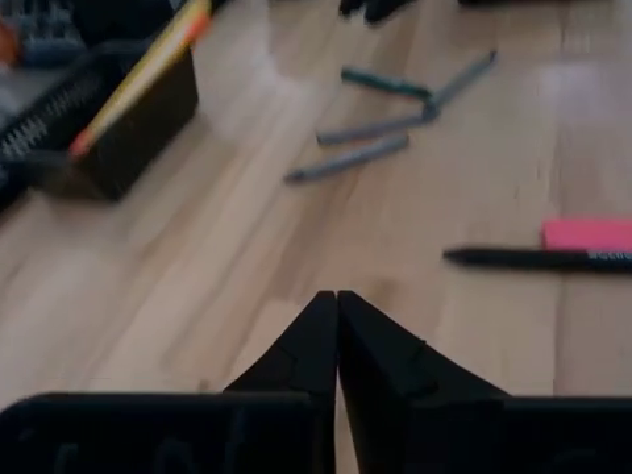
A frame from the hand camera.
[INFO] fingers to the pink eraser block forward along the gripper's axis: 10 cm
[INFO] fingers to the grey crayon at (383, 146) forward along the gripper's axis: 19 cm
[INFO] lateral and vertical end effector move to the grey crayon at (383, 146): right 4 cm, up 2 cm
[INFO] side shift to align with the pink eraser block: right 13 cm
